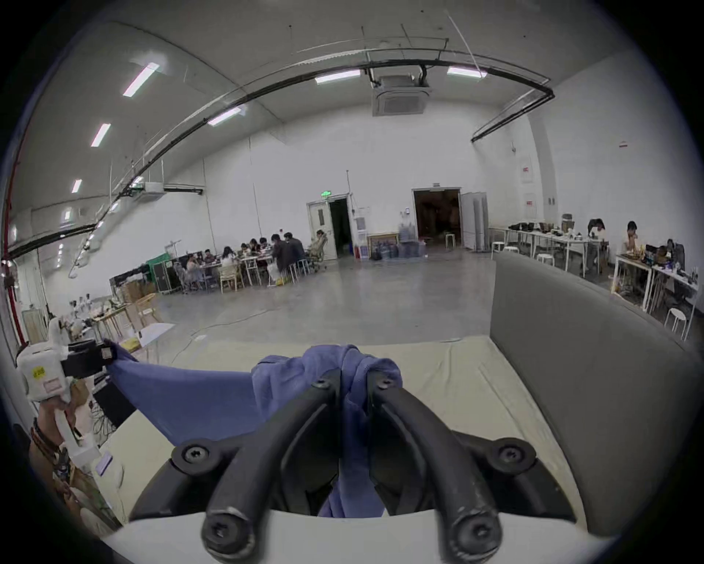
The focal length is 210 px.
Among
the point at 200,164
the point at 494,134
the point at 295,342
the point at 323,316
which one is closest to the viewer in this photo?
the point at 295,342

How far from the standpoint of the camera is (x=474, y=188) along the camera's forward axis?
5.761 metres

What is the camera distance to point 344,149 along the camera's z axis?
5938 mm

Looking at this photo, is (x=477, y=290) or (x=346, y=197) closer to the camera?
(x=477, y=290)

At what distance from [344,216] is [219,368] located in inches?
254.27

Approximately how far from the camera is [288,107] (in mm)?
4856

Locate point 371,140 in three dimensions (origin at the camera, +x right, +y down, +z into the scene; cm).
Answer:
(65.8, -459.7, 575.3)

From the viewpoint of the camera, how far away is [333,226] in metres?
6.928

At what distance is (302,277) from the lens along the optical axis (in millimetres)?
5403

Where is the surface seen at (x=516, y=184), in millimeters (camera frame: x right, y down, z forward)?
(5938, -3518, 5391)

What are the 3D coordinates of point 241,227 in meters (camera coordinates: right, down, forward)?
(-4.213, -2.098, 7.079)

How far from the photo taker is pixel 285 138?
19.540 ft

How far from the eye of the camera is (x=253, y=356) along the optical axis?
1.191 m

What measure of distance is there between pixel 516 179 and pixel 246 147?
32.820ft

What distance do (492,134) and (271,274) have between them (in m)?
8.509

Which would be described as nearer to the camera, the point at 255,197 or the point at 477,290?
the point at 477,290

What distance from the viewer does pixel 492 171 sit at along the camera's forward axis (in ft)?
17.913

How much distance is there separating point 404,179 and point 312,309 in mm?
5205

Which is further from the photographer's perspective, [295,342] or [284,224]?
[284,224]

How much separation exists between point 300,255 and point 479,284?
4086mm

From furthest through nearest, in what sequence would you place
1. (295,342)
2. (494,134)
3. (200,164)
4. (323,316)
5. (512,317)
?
(200,164)
(494,134)
(323,316)
(295,342)
(512,317)

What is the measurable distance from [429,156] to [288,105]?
15.798ft

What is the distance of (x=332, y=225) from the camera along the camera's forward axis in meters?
6.853
